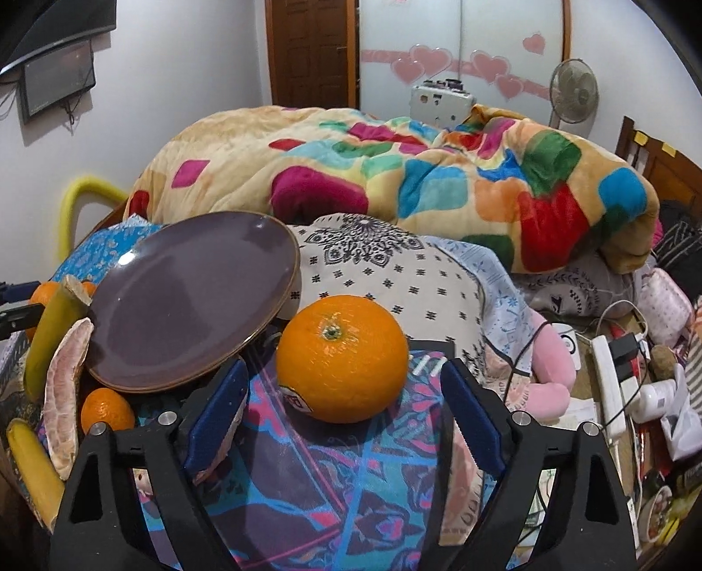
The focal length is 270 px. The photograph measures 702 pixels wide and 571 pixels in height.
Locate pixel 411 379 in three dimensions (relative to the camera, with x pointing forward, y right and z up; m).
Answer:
(0.137, 0.032, -0.050)

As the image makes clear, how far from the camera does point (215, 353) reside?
13.0cm

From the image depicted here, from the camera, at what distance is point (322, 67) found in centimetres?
188.7

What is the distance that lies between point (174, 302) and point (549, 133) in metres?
0.673

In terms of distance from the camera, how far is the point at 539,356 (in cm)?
31.9

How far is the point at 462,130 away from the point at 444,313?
964mm

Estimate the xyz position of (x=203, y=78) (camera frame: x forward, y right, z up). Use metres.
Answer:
(1.313, -1.035, 1.495)

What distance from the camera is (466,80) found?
1321 mm

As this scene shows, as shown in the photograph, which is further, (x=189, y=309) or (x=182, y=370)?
(x=189, y=309)

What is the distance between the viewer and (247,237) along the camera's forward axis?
221 millimetres

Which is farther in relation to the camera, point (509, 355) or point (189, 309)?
point (509, 355)

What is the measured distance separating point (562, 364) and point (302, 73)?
276.7 centimetres

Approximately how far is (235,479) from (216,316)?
0.104 meters

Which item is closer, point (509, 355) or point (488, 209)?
point (509, 355)

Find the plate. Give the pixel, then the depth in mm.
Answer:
(188, 303), 176 mm

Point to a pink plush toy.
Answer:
[549,374]

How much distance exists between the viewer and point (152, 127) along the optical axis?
1.058 m

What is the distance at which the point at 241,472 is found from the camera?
0.100 meters

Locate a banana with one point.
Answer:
(32, 467)

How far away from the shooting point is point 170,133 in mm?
1226
